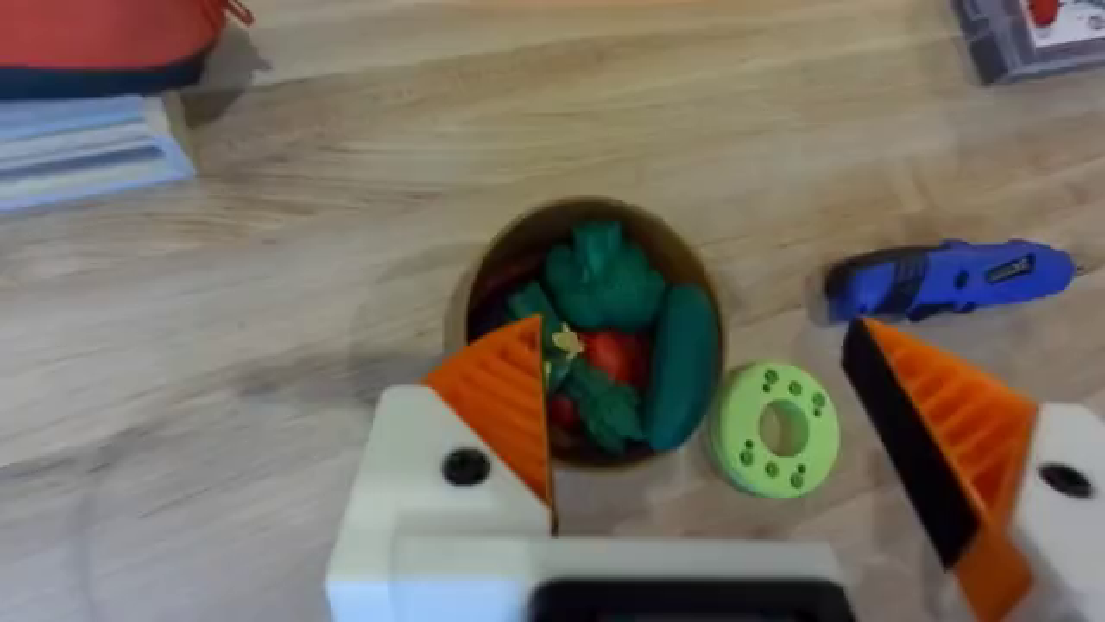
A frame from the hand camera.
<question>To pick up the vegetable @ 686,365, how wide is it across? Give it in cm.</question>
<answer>Approx. 3.4cm.</answer>
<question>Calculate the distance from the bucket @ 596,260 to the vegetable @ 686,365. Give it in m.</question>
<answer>Approx. 0.069m.</answer>
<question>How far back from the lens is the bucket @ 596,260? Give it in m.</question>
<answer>Approx. 0.319m.</answer>
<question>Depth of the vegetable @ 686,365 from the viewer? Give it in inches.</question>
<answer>Approx. 12.1in.</answer>
